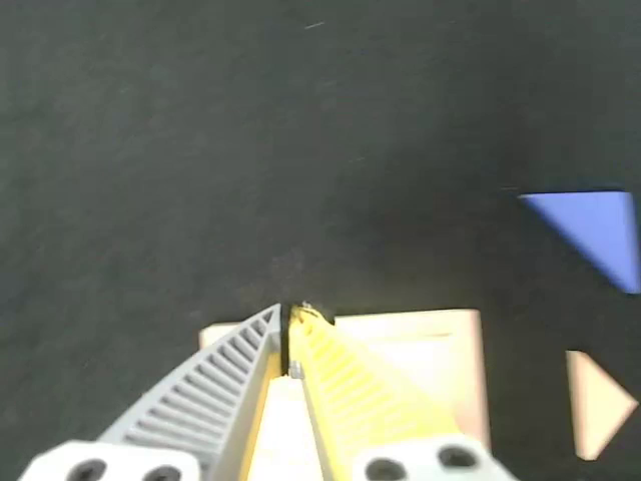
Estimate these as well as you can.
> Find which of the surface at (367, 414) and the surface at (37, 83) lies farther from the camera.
The surface at (37, 83)
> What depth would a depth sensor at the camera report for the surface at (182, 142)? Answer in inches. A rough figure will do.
8 in
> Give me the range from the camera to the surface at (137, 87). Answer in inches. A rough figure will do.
8 in
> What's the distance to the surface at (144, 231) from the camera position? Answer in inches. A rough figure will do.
8 in
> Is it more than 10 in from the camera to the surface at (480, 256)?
No
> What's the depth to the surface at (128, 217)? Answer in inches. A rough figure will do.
8 in
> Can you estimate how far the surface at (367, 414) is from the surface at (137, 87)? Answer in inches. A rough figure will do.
7 in
